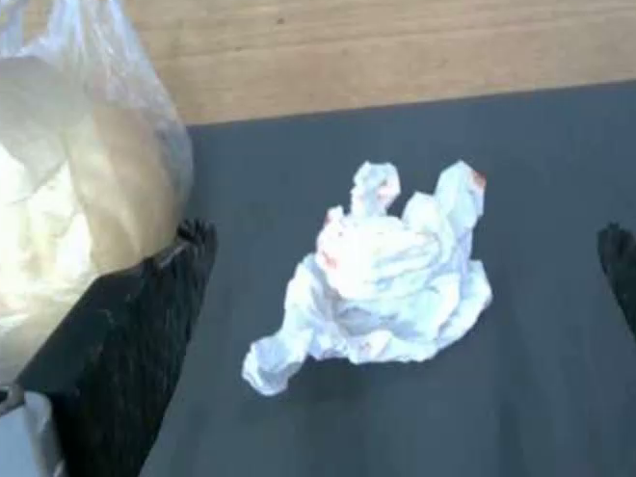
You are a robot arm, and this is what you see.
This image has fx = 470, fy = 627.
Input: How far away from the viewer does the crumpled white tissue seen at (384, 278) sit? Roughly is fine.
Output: ~6 in
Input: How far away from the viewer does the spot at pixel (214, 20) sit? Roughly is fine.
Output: ~10 in
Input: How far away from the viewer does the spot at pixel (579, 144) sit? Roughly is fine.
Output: ~7 in
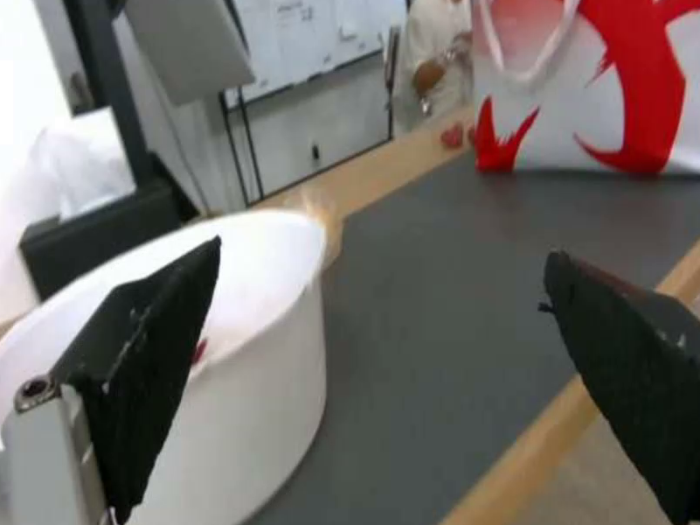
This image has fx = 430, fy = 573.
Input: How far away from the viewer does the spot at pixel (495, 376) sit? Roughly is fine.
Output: ~12 in
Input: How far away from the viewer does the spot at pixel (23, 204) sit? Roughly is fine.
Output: ~25 in
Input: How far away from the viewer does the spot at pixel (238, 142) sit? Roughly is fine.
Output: ~118 in
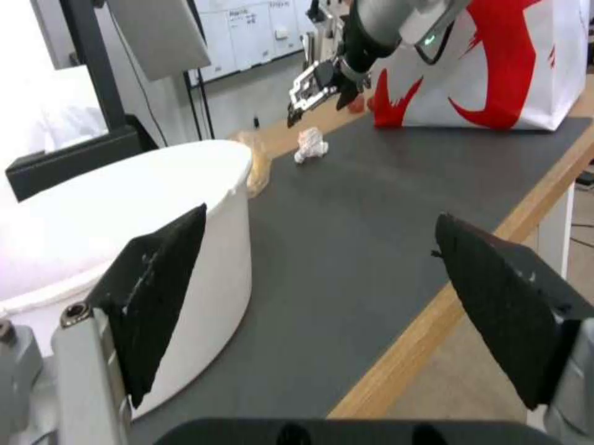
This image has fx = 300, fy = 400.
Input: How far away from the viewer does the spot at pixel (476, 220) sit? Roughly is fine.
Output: ~11 in
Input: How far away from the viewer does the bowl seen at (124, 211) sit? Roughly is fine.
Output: ~13 in
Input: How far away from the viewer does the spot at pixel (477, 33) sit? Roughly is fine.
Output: ~16 in
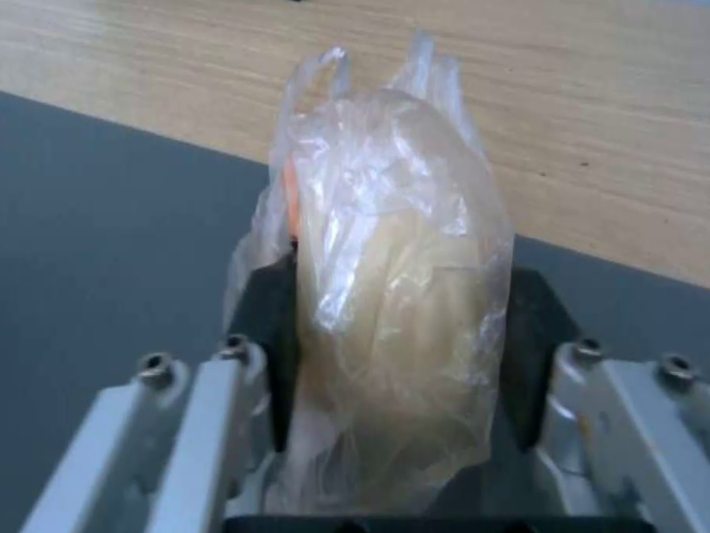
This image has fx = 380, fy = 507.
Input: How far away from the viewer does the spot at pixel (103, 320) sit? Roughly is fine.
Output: ~5 in
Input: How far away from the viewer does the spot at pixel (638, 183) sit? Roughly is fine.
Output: ~7 in
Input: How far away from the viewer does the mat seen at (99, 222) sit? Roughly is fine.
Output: ~6 in
